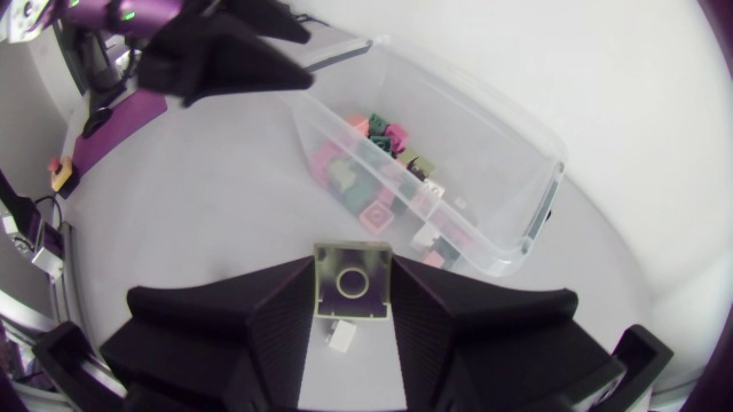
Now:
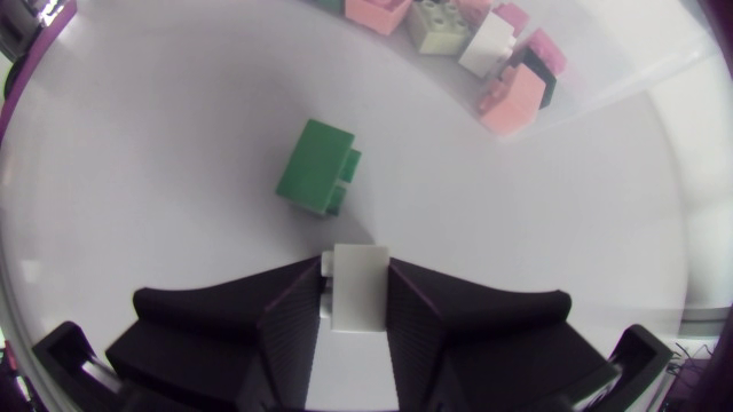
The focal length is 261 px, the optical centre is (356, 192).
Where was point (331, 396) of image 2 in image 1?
[325, 386]
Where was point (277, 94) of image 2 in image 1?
hidden
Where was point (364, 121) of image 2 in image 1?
hidden
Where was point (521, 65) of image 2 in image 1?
[432, 252]
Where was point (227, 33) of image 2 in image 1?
[299, 214]
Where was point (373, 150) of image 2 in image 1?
hidden
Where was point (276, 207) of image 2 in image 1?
hidden
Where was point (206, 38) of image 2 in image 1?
[288, 213]
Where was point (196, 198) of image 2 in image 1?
hidden
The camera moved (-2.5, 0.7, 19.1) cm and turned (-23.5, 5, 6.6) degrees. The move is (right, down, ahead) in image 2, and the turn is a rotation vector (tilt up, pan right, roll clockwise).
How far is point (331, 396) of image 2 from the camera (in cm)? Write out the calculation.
Same point in image 1: (325, 386)
Lens distortion: too large to triangulate
Depth by eye ≈ 10.2 cm
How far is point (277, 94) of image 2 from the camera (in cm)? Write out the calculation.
Same point in image 1: hidden, so can't triangulate
Depth by eye ≈ 12.9 cm
